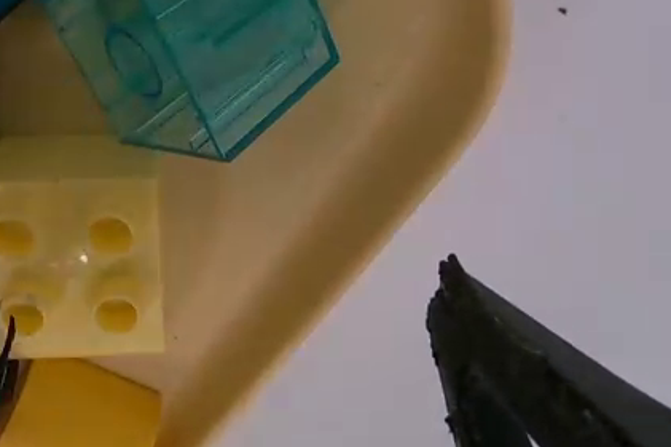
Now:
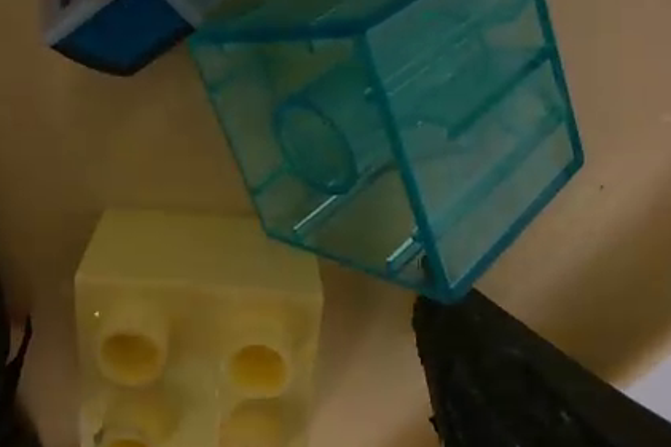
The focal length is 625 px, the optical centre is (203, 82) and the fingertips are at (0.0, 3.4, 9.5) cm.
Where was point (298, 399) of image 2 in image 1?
[148, 256]
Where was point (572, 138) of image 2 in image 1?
[327, 42]
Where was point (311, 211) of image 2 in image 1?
[151, 117]
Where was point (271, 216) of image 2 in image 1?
[120, 125]
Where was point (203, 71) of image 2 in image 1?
[53, 17]
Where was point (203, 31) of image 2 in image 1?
out of view
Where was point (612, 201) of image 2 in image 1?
[385, 94]
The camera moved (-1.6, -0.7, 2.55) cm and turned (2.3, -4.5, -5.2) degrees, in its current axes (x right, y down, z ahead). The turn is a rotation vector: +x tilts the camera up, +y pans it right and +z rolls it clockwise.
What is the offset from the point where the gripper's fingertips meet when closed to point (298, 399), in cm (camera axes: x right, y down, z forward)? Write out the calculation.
Match in image 1: (148, 256)
Lens distortion: small
With the camera's turn undone = (148, 256) rotated by (-2.3, 4.5, 5.2) degrees = (180, 279)
Disparity in y = 279 - 399 = -120 px
Pixels from centre = 279 - 82 = 197 px
Depth = (focal length × move down - pixels from centre × move ahead) / disparity = (625 × (-0.7) - 197 × 2.55) / (-120) = (-437.5 - 502.35) / (-120) = -939.85 / (-120) = 7.8 cm
Right of the camera = (x - centre x) × depth / focal length = (298 - 203) × 7.8 / 625 = 1.2 cm
Down from the camera = (y - centre y) × depth / focal length = (399 - 82) × 7.8 / 625 = 4.0 cm
From the fingertips = (right, down, depth) - fingertips = (1.2, 4.0, 7.8) - (0.0, 3.4, 9.5) = (1.2, 0.6, -1.7) cm
Between the fingers? yes
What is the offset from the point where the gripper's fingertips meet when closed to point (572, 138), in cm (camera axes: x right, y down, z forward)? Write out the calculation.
Match in image 1: (327, 42)
Lens distortion: small
With the camera's turn undone = (327, 42) rotated by (-2.3, 4.5, 5.2) degrees = (381, 80)
Disparity in x = 381 - 572 = -191 px
Pixels from centre = 381 - 203 = 178 px
Depth = (focal length × move right - pixels from centre × move ahead) / disparity = (625 × (-1.6) - 178 × 2.55) / (-191) = (-1000 - 453.9) / (-191) = -1453.9 / (-191) = 7.6 cm
Right of the camera = (x - centre x) × depth / focal length = (572 - 203) × 7.6 / 625 = 4.5 cm
Down from the camera = (y - centre y) × depth / focal length = (138 - 82) × 7.6 / 625 = 0.7 cm
From the fingertips = (right, down, depth) - fingertips = (4.5, 0.7, 7.6) - (0.0, 3.4, 9.5) = (4.5, -2.7, -1.9) cm
Between the fingers? no
